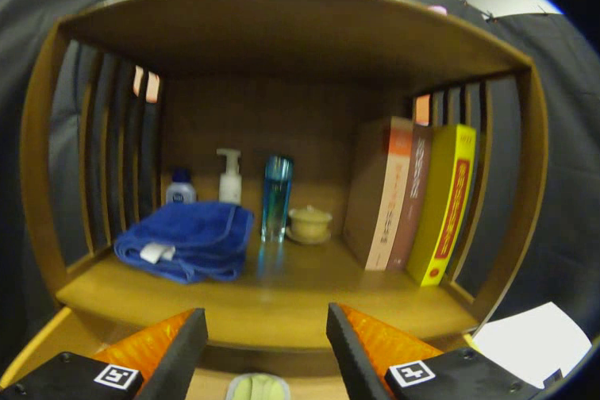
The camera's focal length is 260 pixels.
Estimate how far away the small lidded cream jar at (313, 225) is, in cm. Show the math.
Physical size ~ 7.8 cm
Opposite edges: (289, 224), (330, 226)
Size in the image = sqrt((330 - 289)**2 + (226 - 224)**2) = 41 px
Distance from the camera = focal length * physical size / size in the image = 260 * 7.8 / 41 = 49.5 cm
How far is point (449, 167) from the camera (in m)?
0.293
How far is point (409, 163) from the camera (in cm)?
34.4
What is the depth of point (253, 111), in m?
0.501
